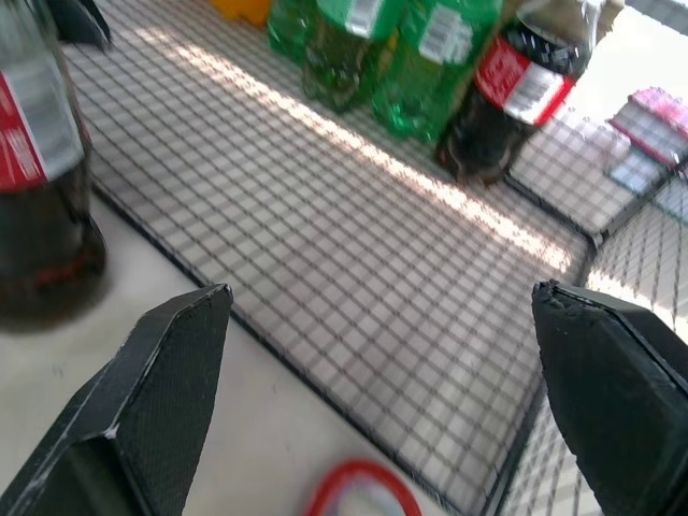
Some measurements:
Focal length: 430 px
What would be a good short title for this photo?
Gripper view of drinks and mesh
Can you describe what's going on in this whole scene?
Two dark gripper jaws reach in from the bottom corners over a pale surface and a panel of dark wire mesh. Plastic drink bottles, some green and some holding dark liquid with red labels, stand along the top and at the left. A red ring-shaped object sits at the bottom edge, and a strip of bright light crosses the mesh.
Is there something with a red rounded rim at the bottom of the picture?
Yes, there is.
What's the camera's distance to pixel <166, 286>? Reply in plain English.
Relative to the camera, pixel <166, 286> sits at a depth of 203 millimeters.
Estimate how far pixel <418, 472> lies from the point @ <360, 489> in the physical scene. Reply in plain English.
Pixel <418, 472> lies at a distance from the point @ <360, 489> of about 29 millimeters.
